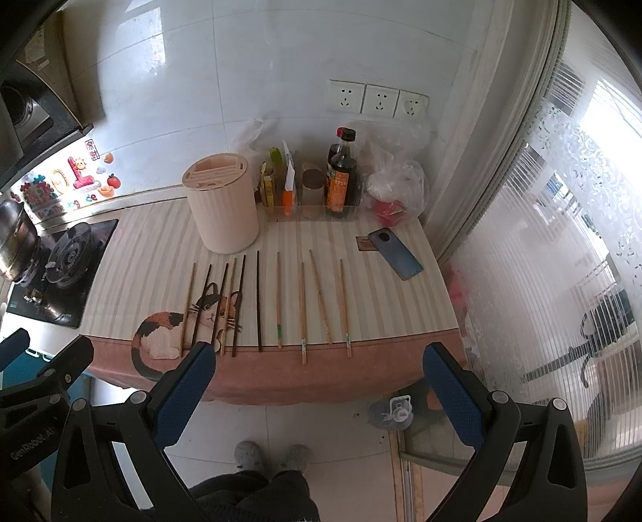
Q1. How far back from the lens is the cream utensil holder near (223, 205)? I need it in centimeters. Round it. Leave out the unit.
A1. 48

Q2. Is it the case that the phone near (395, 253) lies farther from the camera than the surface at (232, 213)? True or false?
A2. true

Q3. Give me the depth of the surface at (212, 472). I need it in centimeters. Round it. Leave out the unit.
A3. 87

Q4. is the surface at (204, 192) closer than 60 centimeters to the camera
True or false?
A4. true

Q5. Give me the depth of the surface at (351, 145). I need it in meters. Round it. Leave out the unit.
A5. 0.57

